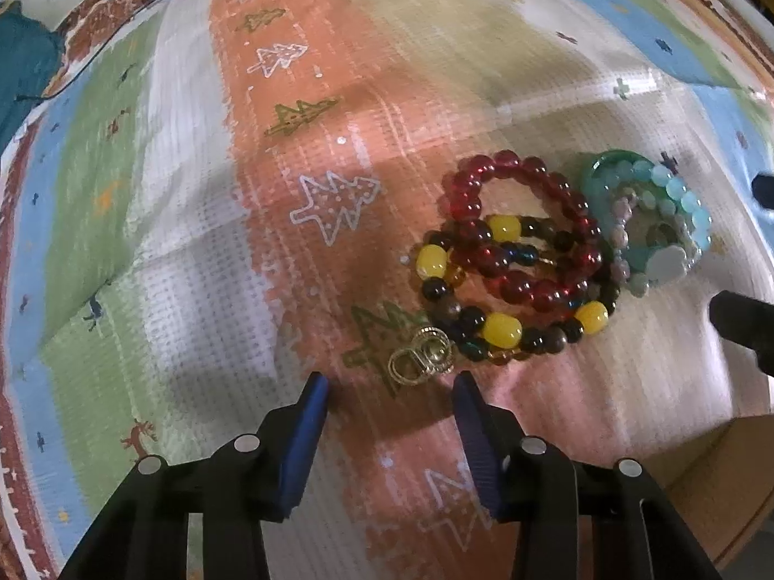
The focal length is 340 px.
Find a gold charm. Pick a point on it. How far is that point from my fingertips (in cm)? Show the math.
Where the fingertips would meet: at (389, 386), depth ≈ 13.1 cm
Gold charm: at (428, 356), depth ≈ 12.7 cm
Ahead = object depth − fingertip depth = 12.7 − 13.1 = -0.4 cm
Right of the fingertips ≈ 1.5 cm
Down from the fingertips ≈ -1.3 cm
Total distance = √(ahead² + right² + down²) = √((-0.4)² + 1.5² + (-1.3)²) = 2.0 cm
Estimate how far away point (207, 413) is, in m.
0.12
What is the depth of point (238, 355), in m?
0.13
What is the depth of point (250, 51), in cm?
18.0
